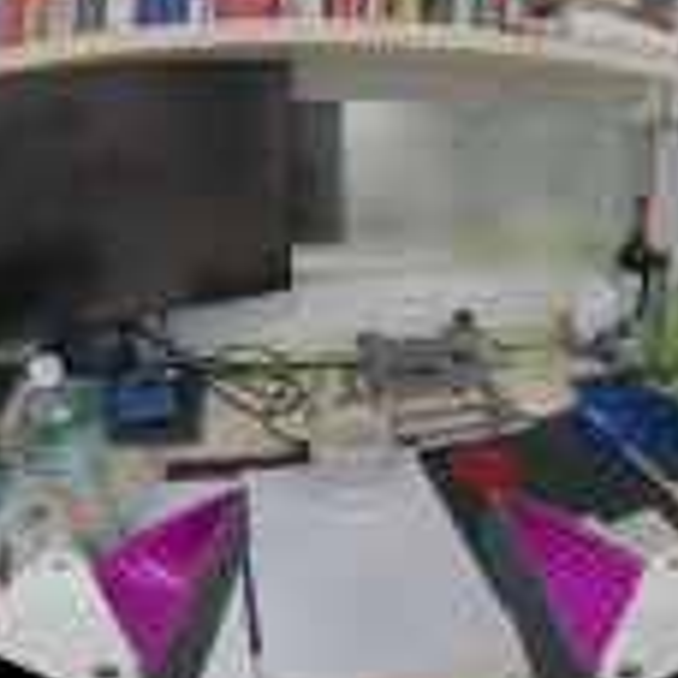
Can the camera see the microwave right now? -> no
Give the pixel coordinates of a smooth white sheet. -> (365, 579)
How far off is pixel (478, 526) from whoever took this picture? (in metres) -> Approximately 0.509 m.
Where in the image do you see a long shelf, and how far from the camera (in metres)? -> (258, 44), 0.462 m
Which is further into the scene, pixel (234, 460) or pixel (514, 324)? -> Pixel (514, 324) is farther.
